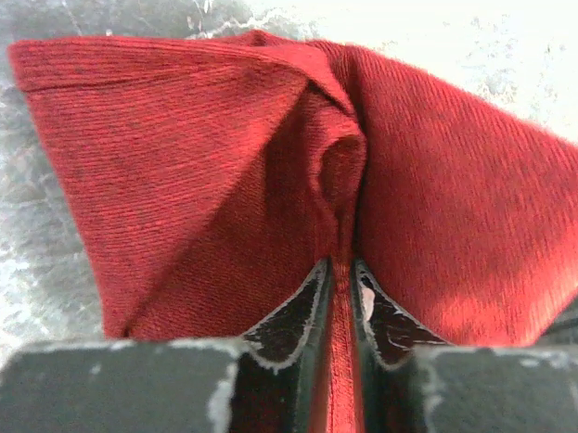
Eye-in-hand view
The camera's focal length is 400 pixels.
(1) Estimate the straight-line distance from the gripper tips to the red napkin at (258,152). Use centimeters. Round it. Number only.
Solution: 6
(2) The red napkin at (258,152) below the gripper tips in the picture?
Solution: no
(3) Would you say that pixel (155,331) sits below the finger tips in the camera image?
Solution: yes
